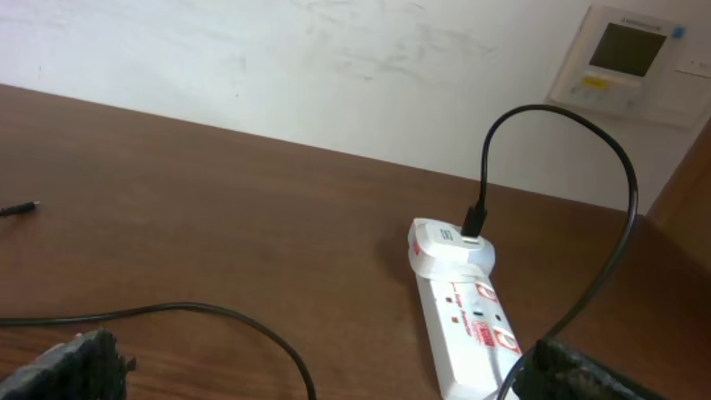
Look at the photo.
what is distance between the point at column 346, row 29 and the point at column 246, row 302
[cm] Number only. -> 37.5
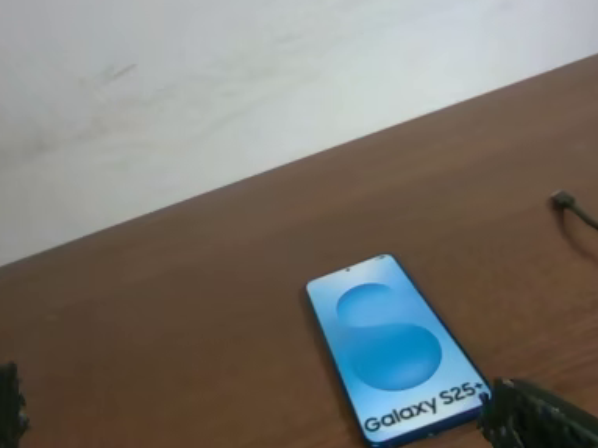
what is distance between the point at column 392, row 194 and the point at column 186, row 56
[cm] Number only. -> 27.5
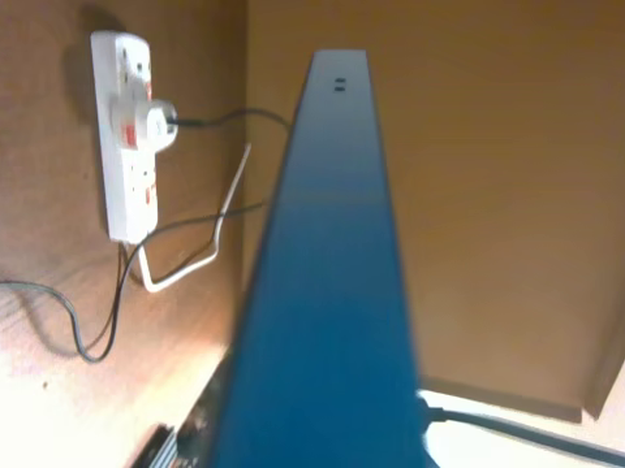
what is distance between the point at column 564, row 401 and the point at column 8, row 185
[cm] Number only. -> 102.0
